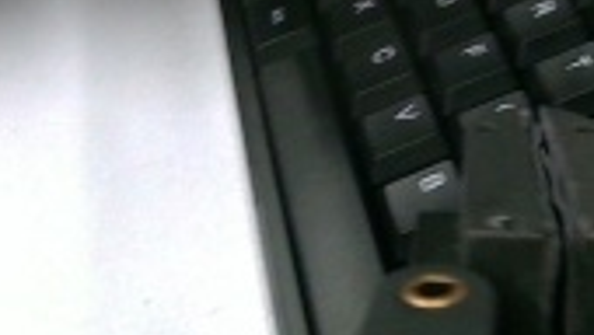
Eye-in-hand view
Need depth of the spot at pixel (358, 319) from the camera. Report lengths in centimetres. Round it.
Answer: It's roughly 14 centimetres from the lens.
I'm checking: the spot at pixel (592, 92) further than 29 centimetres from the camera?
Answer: no
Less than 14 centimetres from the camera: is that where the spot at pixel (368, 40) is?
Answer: no
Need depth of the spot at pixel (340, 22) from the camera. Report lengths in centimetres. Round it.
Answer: 19 centimetres from the camera.
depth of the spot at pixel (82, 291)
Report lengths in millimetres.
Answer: I'd estimate 192 millimetres.
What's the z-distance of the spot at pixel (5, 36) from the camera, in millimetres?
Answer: The camera is 260 millimetres from the spot at pixel (5, 36).
